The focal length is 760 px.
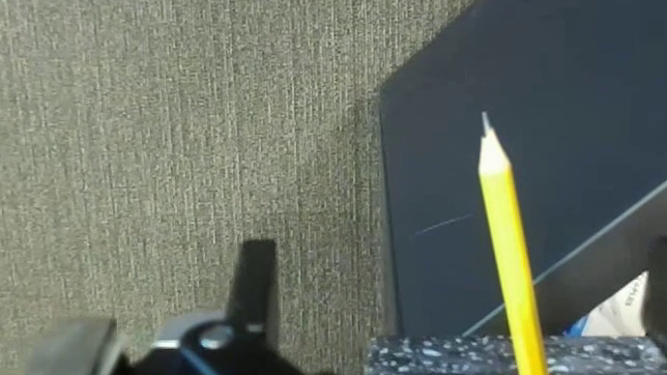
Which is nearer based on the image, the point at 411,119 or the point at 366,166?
the point at 411,119

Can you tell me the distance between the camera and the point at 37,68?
1.074 meters

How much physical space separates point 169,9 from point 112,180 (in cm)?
26.2

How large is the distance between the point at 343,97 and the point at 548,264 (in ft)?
2.704

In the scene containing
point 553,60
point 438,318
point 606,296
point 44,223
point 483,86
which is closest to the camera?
point 606,296

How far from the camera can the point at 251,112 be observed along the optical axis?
1.069 meters

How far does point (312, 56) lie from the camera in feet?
3.425

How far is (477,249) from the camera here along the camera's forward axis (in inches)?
12.30

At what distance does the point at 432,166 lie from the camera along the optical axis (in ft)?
1.526

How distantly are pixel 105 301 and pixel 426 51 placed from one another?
619 millimetres

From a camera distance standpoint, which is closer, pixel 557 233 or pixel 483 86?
pixel 557 233

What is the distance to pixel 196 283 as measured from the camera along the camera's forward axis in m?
1.143

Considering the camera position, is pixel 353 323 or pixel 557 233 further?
pixel 353 323

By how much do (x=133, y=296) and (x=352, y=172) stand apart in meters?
0.388

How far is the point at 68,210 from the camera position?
1126mm

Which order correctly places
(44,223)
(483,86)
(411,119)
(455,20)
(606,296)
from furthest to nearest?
(44,223), (455,20), (411,119), (483,86), (606,296)

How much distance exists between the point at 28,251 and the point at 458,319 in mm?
1008

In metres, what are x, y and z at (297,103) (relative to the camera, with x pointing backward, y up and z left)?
(-1.061, 0.118, 0.050)

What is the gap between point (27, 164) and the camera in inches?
43.75

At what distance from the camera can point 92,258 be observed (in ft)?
3.751

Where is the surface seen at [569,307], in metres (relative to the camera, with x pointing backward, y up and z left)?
(-0.242, -0.038, -0.075)

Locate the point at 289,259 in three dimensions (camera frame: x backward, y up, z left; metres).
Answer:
(-1.123, -0.107, 0.065)

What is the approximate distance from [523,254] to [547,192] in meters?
0.122
